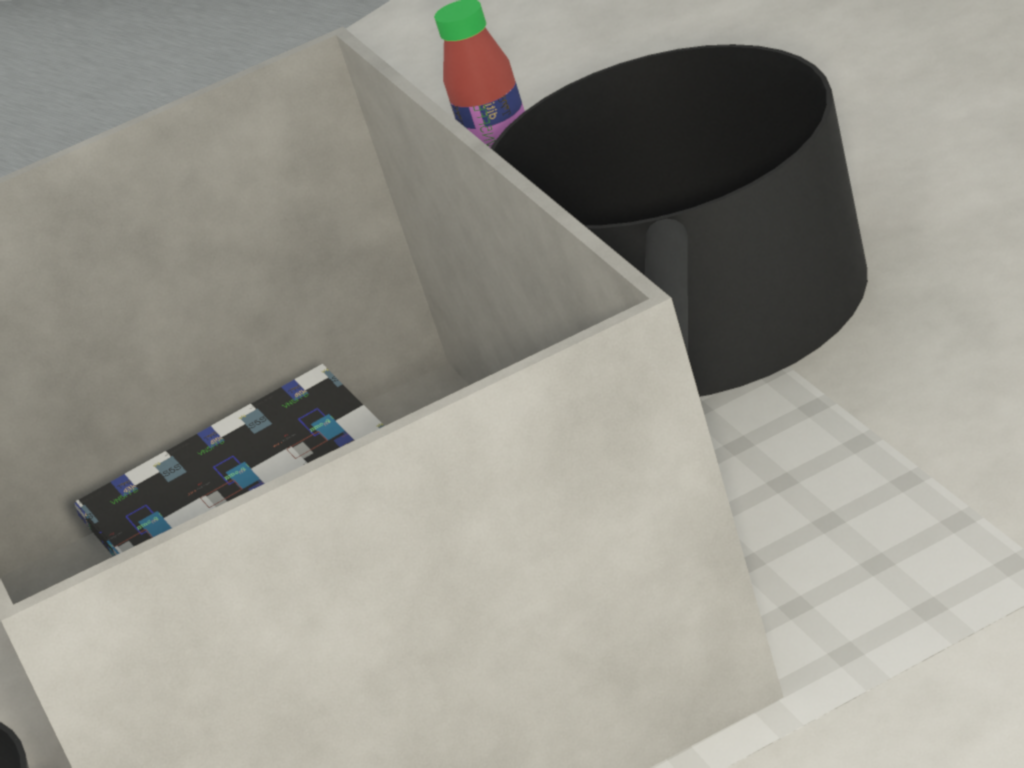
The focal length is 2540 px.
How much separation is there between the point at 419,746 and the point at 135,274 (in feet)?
1.31

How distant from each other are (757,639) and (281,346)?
40.4cm

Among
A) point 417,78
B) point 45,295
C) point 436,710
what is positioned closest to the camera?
point 436,710

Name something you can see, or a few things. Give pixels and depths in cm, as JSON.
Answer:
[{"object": "pot", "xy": [697, 150], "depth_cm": 152.0}]

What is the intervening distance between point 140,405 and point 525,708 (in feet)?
1.31

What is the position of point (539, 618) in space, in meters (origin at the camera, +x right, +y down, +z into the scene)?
(0.012, 0.101, 1.088)

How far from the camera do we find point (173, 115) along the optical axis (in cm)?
135.4

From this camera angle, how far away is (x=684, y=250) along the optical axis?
129.4cm

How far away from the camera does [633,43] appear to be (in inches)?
70.37

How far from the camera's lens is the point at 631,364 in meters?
1.05

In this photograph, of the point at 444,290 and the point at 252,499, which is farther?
the point at 444,290

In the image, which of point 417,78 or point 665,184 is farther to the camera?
point 417,78

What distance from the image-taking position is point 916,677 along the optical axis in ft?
3.77

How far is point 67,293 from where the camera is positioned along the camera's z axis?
4.498 ft

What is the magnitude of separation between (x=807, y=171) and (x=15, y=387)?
0.44 meters

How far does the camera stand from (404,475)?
1.03 meters

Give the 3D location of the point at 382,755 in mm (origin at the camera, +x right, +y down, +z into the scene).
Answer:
(-55, 159, 1084)

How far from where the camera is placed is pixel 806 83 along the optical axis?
1.44 metres
